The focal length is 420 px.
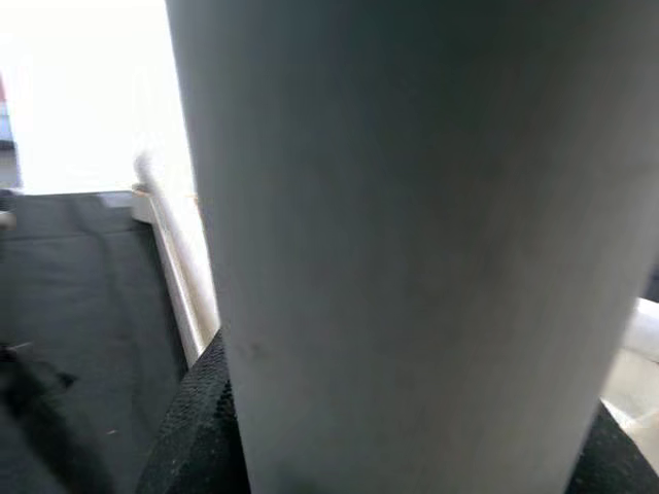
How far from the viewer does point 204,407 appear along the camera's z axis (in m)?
0.066

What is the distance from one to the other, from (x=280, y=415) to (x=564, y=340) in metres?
0.039

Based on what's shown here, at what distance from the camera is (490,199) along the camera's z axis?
0.135ft

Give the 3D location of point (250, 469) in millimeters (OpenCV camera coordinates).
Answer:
(-12, 35, 64)

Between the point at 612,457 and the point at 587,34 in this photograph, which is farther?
the point at 612,457

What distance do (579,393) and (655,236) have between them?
0.077 ft

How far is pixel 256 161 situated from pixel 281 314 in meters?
0.019

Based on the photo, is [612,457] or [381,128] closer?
[381,128]

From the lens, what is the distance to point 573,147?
0.128 feet

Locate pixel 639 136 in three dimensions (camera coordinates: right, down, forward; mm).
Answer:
(30, -10, 40)

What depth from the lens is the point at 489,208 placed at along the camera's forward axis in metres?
0.041

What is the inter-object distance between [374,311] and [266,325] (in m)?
0.015

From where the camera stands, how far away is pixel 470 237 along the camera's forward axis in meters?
0.043

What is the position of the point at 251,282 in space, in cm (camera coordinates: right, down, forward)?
(-0.9, 0.5, 5.2)

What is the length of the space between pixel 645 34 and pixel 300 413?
5.6 cm

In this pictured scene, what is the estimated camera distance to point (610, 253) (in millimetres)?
46

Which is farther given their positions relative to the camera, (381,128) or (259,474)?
(259,474)

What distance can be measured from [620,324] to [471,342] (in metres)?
0.023

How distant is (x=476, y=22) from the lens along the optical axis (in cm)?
3.4

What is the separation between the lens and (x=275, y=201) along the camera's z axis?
0.045 meters

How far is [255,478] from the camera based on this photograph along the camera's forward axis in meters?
0.064
